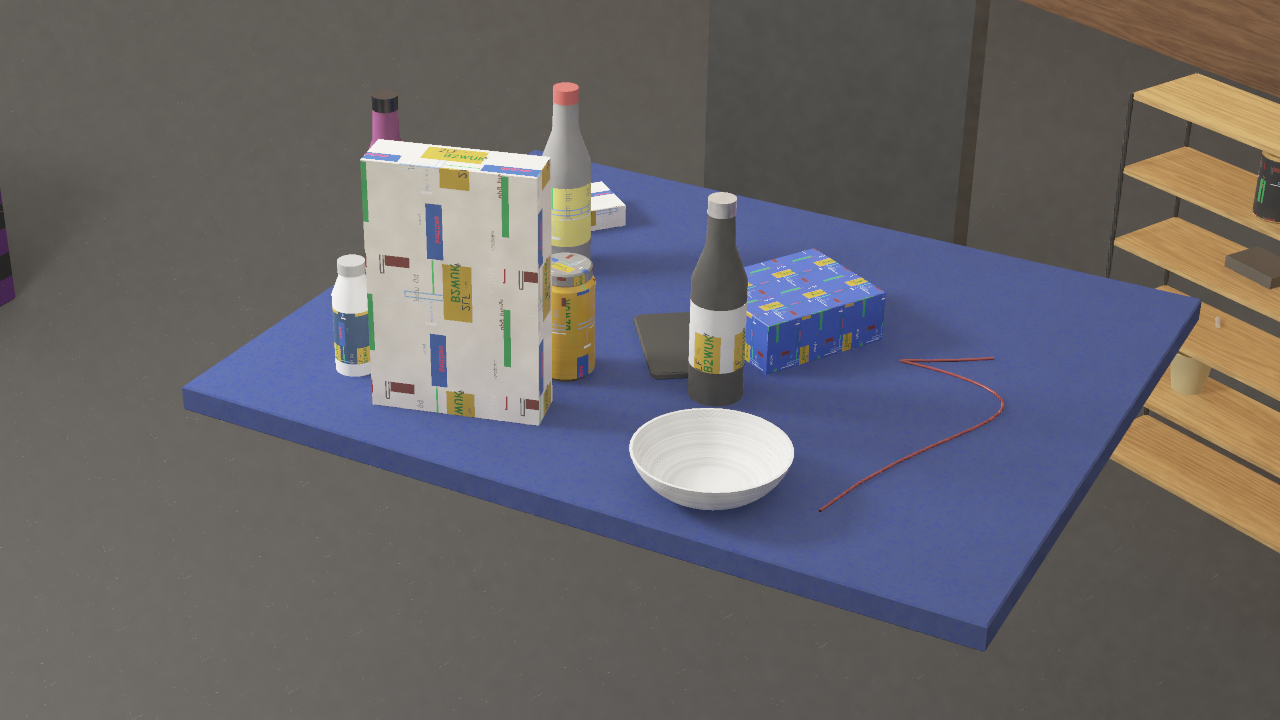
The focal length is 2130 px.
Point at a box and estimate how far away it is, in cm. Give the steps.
Pixel: (459, 280)
Edge pixels: (456, 147), (456, 414)
Apparent span = 414 - 147 = 267 px
Real span: about 29.1 cm
Distance = focal length * real span / apparent span = 2130 * 29.1 / 267 = 232.1 cm
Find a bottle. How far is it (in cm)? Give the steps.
Pixel: (718, 311)
Edge pixels: (714, 405), (723, 192)
Apparent span = sqrt((723 - 714)^2 + (405 - 192)^2) = 213 px
Real span: about 23.7 cm
Distance = focal length * real span / apparent span = 2130 * 23.7 / 213 = 237.0 cm
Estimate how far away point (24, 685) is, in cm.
316.3
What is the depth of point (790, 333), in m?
2.340
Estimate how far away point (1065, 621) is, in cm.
334.9
